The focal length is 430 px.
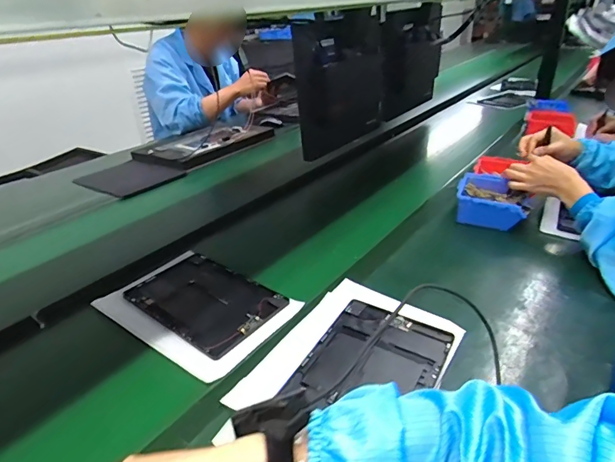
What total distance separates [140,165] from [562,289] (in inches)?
41.44

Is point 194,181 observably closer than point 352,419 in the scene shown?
No

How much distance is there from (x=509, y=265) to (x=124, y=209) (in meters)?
0.894

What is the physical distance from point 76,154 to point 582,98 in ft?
5.409

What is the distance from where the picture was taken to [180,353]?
59.9cm

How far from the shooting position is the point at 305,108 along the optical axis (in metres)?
1.031

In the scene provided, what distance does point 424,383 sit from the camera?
1.725ft

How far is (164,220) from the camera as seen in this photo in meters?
1.072

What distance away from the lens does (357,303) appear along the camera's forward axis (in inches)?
25.25

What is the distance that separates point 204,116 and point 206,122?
2.4 centimetres

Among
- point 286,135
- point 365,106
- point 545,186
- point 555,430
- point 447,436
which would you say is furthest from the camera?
point 286,135

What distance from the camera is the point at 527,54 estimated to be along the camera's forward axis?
5.315 ft

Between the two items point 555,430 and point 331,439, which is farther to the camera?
point 331,439

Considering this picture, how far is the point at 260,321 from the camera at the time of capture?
65.6 cm

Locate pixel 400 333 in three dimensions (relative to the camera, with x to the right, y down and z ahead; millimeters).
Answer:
(128, 141, 591)

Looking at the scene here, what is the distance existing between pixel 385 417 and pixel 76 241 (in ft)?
2.939

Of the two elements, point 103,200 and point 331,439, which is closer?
point 331,439

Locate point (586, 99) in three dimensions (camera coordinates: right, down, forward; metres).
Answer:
(0.723, -0.341, 1.117)

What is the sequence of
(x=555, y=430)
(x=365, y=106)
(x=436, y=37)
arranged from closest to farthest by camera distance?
(x=555, y=430)
(x=436, y=37)
(x=365, y=106)

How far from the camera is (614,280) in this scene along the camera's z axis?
0.625 meters

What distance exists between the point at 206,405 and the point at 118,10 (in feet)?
1.403

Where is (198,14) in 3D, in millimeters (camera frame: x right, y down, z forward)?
(-108, -214, 427)

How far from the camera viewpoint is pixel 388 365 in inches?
21.82
